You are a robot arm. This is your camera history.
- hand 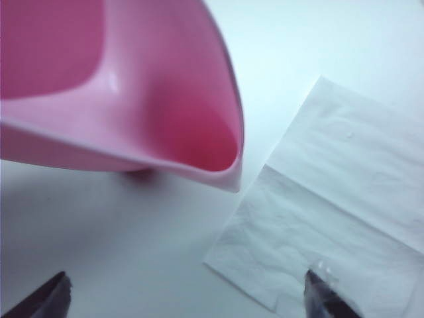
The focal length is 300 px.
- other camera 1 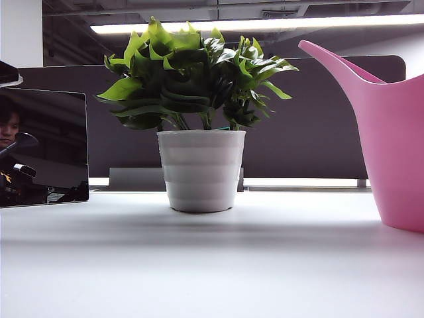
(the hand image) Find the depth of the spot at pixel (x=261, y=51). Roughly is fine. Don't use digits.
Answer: twenty-nine centimetres
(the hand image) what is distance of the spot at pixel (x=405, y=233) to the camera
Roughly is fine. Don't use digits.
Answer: twenty-two centimetres
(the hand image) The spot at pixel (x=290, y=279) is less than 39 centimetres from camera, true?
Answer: yes
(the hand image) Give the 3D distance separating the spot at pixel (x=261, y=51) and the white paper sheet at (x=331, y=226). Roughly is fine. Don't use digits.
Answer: seventeen centimetres
